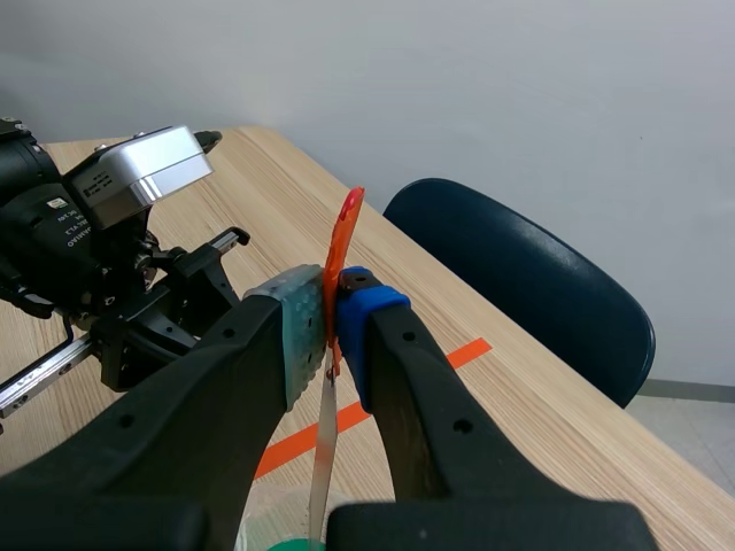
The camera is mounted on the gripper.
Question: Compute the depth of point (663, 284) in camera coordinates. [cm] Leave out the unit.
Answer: 116.4

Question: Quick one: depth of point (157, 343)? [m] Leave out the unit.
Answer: 0.235

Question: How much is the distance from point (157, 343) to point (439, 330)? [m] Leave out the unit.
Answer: 0.356

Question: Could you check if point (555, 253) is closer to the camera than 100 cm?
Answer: yes

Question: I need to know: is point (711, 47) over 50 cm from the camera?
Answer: yes

